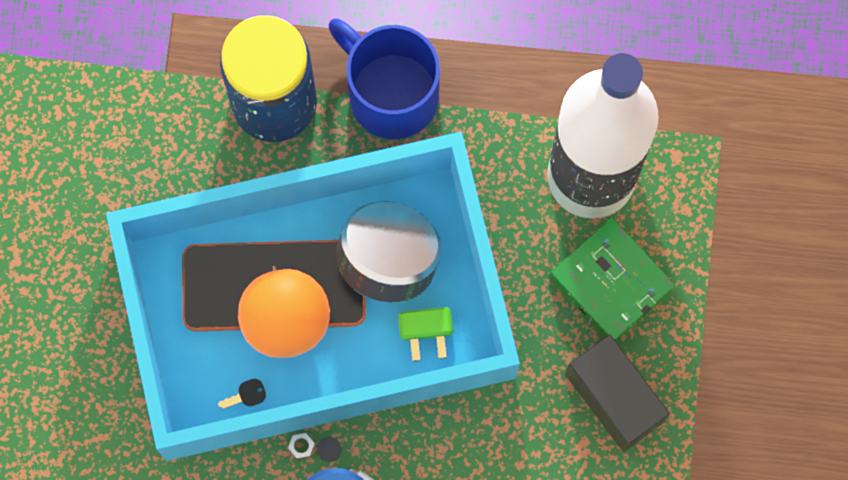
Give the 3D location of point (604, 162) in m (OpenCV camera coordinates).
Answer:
(0.140, -0.060, 1.756)

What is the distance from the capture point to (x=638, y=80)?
1651 mm

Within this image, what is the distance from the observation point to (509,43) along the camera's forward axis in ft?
8.623

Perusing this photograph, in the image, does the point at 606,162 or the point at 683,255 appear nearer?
the point at 606,162

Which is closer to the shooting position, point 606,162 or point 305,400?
point 606,162

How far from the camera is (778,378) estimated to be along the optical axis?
1908 millimetres

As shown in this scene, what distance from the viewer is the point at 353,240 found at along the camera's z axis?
6.140 feet

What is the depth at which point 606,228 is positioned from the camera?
1908mm

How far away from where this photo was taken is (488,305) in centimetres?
187.8

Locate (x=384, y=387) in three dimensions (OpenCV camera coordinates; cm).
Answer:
(-3.2, 11.9, 182.9)

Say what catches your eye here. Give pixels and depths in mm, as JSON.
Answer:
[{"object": "coin", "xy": [329, 449], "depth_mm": 1891}, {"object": "charger", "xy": [426, 328], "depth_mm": 1896}]

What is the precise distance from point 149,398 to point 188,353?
0.090 m

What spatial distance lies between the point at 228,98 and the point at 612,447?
17.16 inches

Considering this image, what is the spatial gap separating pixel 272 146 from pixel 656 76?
338 mm

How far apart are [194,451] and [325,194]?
24.4cm

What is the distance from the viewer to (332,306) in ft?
6.261

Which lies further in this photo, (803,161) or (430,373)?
(803,161)

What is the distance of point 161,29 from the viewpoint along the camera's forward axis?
2631 mm
